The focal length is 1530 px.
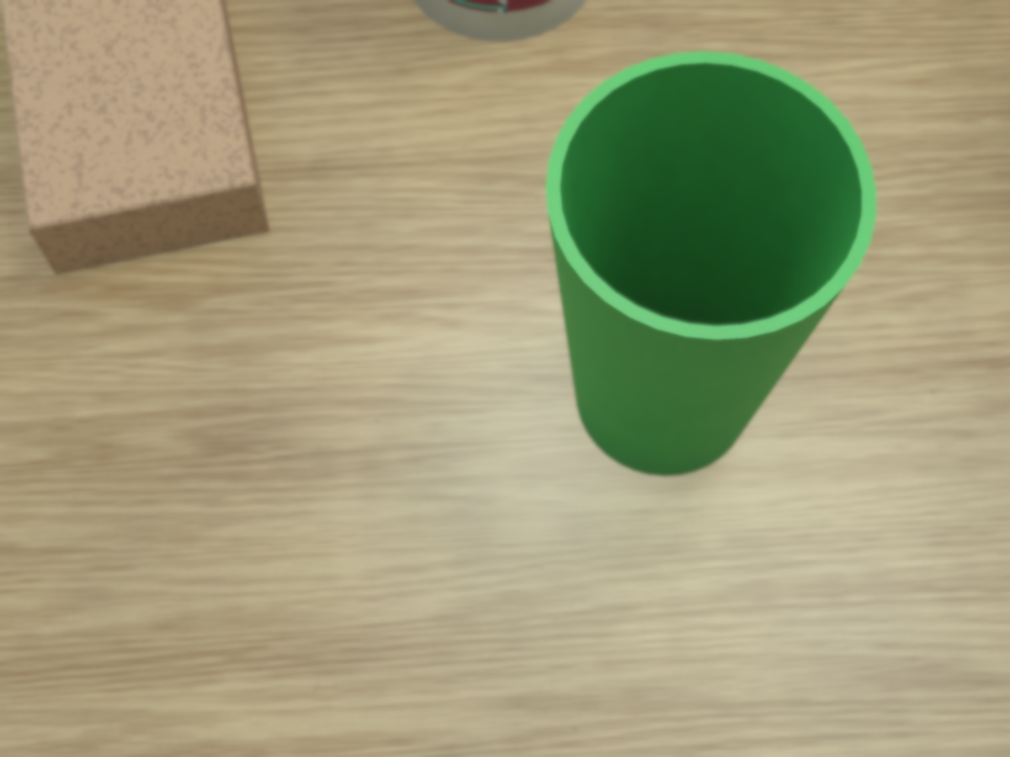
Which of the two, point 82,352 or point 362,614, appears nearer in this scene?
point 362,614

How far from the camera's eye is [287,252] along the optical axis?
445 millimetres

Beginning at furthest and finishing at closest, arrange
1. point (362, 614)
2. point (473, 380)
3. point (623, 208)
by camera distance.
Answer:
point (473, 380)
point (362, 614)
point (623, 208)

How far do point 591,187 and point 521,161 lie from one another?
0.341 feet

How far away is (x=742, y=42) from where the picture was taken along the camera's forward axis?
0.473 meters

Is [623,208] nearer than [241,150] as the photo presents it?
Yes

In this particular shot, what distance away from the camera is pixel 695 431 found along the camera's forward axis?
375mm

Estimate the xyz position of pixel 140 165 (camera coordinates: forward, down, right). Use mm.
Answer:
(423, -59, -101)

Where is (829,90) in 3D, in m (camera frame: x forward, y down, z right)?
(0.466, -0.088, 0.099)

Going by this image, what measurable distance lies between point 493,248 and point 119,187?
10.6 cm

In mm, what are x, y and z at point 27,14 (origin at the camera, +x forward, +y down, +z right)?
(443, -105, -138)

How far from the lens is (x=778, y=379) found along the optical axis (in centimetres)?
36.5

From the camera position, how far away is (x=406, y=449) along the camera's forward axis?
421mm

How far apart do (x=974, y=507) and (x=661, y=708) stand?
0.335ft

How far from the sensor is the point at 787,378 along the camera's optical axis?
16.87 inches

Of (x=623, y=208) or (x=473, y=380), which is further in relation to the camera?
(x=473, y=380)

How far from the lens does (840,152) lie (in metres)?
0.331

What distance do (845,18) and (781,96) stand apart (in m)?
0.154

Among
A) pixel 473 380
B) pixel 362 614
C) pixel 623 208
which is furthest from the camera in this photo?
pixel 473 380

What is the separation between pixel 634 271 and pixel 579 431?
48 mm

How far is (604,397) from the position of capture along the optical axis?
14.68 inches

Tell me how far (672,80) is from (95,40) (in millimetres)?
187

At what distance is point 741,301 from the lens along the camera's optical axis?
405mm
